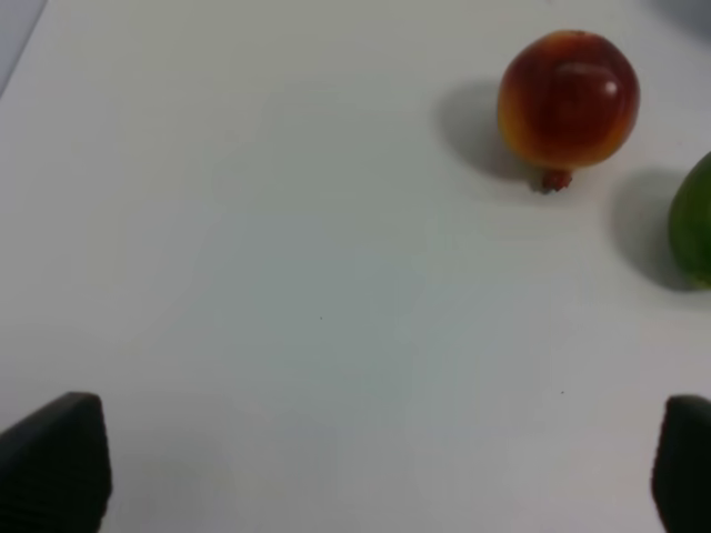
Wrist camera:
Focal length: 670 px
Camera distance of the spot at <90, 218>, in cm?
Around 40.1 cm.
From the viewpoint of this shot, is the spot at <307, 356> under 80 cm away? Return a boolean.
True
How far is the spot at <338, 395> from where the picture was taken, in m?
The depth is 0.362 m.
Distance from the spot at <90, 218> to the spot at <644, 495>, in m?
My estimate is 0.339 m.
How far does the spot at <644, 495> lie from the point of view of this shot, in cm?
It's about 33.9 cm away.
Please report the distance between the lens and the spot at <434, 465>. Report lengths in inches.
I'd say 13.6 in.
